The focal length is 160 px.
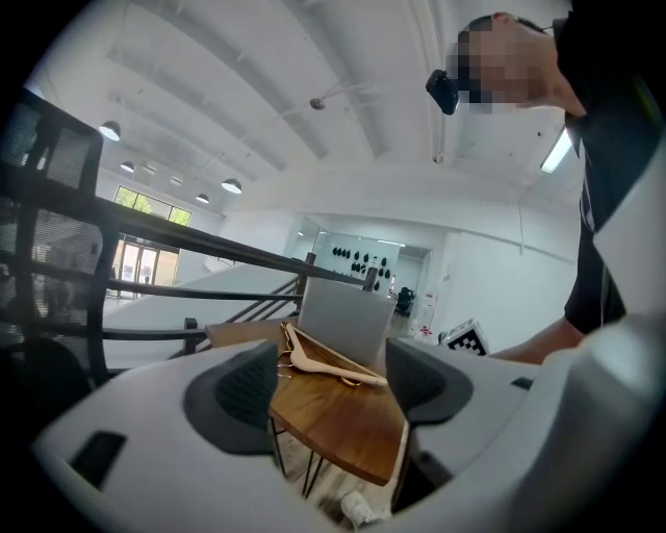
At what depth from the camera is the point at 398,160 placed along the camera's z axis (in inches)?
102.82

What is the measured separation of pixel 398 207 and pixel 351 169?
4.735ft

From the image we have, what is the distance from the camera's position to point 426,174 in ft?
7.655

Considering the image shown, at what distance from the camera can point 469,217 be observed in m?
1.914

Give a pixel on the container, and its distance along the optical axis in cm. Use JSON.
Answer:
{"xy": [348, 316], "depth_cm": 52.0}

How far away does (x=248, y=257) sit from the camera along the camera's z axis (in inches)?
25.18

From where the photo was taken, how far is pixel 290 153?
351.6cm

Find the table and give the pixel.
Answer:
(343, 427)

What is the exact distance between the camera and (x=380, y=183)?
2.714 meters

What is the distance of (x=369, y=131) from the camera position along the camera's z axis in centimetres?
226.8

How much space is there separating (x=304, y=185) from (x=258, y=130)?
1772mm

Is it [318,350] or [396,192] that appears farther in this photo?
[396,192]

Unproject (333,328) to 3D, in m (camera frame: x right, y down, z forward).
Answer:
(0.001, 0.230, 0.537)

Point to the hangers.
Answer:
(328,361)

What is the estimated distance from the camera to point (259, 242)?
4.380 meters

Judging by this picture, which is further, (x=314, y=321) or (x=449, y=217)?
(x=449, y=217)

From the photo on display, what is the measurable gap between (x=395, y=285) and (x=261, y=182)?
259.67 inches

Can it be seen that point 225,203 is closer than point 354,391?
No

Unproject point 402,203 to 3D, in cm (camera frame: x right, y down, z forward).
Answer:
(118.3, -104.7, 246.6)

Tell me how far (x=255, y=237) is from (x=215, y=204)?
11.647 feet
